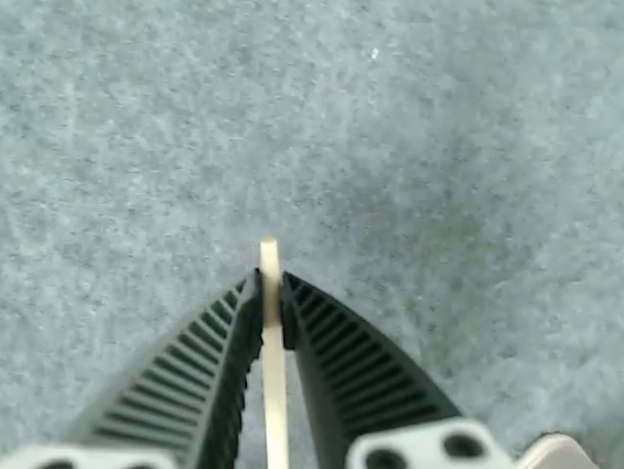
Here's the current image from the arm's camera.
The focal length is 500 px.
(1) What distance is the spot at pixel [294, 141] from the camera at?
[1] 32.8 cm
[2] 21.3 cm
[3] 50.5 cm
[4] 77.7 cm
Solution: 2
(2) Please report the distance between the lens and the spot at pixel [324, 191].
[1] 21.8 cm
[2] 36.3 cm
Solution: 1
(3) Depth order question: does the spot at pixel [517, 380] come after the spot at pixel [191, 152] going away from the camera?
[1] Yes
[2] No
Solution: 1
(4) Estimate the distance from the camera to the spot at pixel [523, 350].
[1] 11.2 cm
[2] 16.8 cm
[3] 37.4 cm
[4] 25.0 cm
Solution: 4
